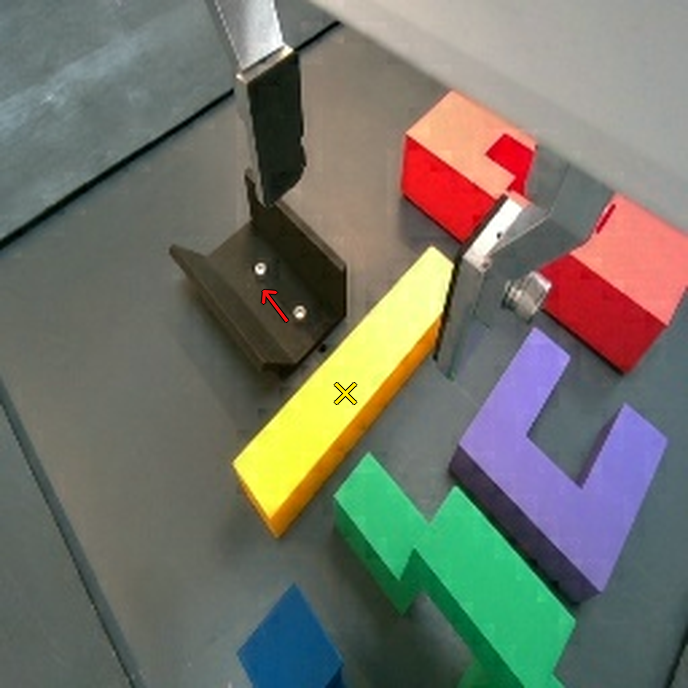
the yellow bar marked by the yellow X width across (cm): 5
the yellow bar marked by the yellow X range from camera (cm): 28
